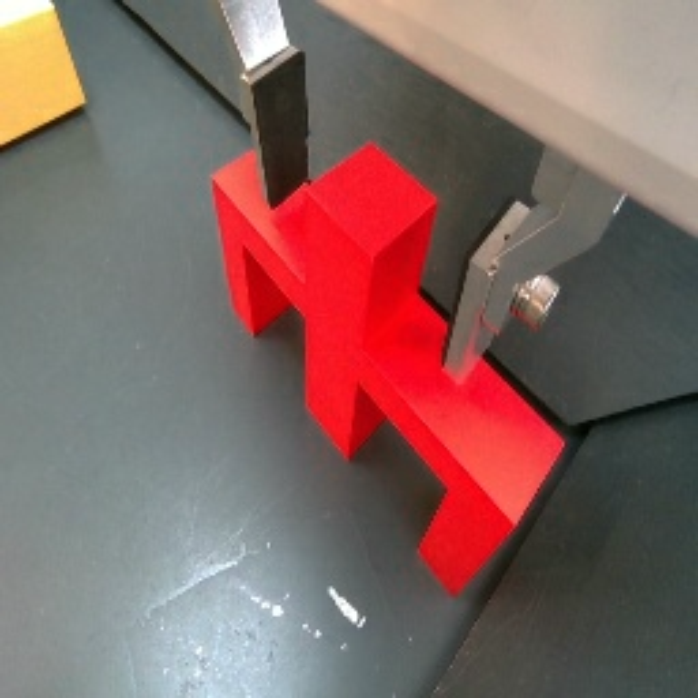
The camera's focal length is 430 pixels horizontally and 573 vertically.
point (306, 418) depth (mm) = 210
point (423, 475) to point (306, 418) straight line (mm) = 60
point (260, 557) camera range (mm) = 179
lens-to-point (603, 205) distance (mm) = 89
